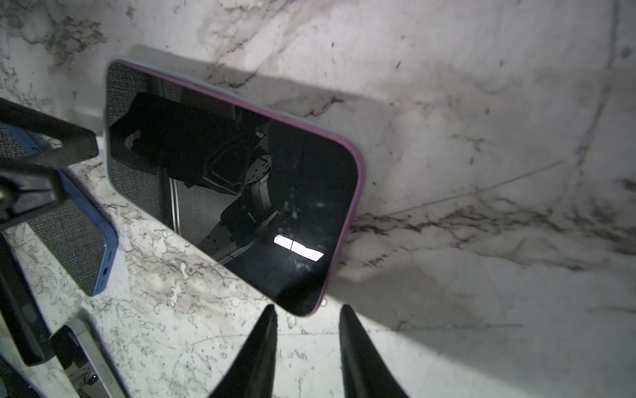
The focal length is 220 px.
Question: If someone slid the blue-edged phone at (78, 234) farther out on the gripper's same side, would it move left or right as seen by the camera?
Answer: Left

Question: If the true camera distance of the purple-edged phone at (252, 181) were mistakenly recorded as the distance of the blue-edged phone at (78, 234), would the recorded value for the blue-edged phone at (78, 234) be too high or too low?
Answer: Too low

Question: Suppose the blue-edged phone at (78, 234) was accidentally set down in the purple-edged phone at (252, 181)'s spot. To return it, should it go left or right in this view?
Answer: Left

